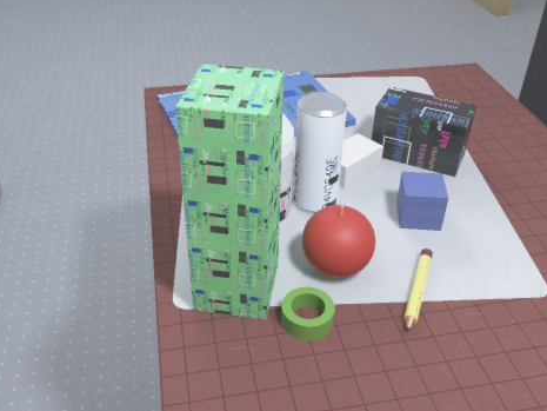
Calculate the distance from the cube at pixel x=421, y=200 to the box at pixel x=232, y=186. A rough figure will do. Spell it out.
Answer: Two hundred sixty-three millimetres.
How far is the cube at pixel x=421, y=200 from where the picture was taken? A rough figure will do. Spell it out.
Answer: Six hundred sixty-one millimetres.
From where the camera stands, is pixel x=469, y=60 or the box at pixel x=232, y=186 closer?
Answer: The box at pixel x=232, y=186.
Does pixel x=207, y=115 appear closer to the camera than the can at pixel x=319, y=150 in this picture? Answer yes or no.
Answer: Yes.
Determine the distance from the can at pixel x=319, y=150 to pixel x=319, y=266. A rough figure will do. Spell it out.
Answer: One hundred thirty-one millimetres.
